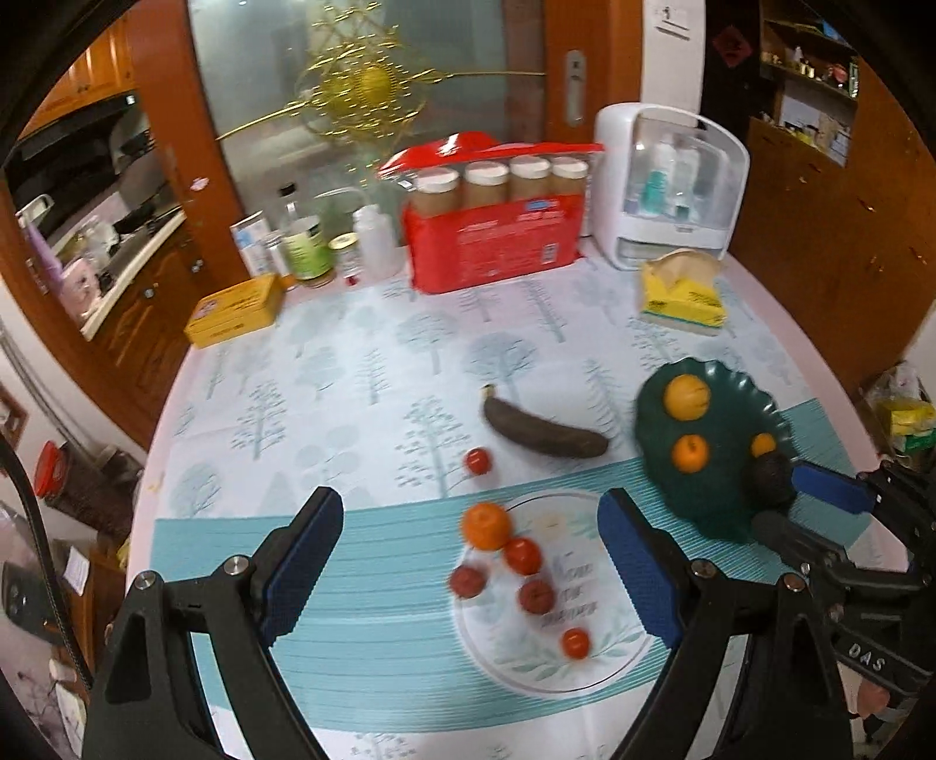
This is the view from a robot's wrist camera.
In this photo, the way the blackened banana must go, left or right, to reach the dark green plate at (719, 502) is right.
direction to move the orange at (487, 524) to reach the dark green plate at (719, 502), left or right: right
the blackened banana is the destination; in depth from the camera, the pale plate at (614, 661) goes farther
The vertical direction in the picture that takes the pale plate at (614, 661) to the dark green plate at (719, 502) is up.
In image terms, the vertical direction the blackened banana must move to reach the pale plate at (614, 661) is down.
